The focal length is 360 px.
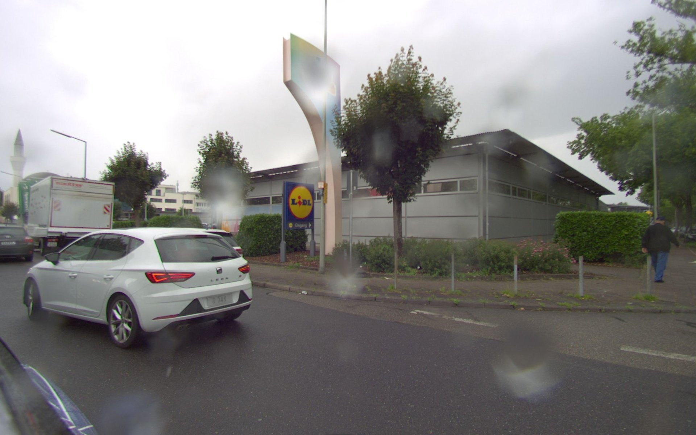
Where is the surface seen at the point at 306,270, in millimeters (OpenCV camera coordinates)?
(-1176, 1723, 11853)

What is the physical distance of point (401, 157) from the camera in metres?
11.5

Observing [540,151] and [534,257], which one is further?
[540,151]

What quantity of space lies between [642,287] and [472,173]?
28.1ft

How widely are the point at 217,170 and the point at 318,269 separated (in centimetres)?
984

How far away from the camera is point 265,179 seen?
2631 cm

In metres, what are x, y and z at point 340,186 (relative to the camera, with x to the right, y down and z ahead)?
(-0.09, -1.26, 15.56)

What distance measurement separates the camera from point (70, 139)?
30026 mm

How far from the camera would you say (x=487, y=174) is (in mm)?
15636

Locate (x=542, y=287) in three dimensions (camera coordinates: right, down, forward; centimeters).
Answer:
(461, 159, 832)

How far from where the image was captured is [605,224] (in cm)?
1233

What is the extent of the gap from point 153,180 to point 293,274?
72.0ft

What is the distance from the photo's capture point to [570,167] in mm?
22458

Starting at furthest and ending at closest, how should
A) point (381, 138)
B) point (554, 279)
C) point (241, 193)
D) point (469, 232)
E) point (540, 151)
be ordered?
point (241, 193) → point (540, 151) → point (469, 232) → point (381, 138) → point (554, 279)

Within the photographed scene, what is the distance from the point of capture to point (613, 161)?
27780mm

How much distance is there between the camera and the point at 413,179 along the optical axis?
38.4 ft

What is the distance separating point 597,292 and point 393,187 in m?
6.15

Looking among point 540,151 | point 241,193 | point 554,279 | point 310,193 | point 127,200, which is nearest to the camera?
point 554,279

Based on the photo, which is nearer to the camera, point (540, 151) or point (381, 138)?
point (381, 138)

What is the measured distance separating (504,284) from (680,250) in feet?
15.0

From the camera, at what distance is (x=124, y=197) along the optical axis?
27.4 metres

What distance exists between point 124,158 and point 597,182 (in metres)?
37.9

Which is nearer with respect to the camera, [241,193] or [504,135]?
[504,135]
